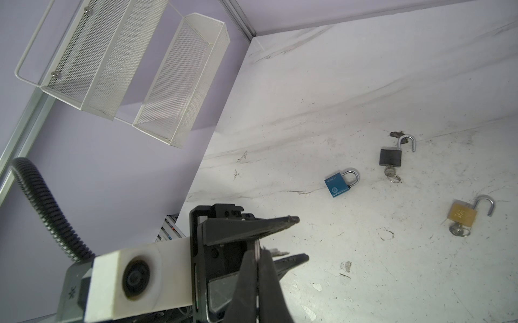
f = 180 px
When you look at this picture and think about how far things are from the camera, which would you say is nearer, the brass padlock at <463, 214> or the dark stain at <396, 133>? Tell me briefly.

the brass padlock

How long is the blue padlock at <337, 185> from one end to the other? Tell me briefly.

Looks like 6.4 centimetres.

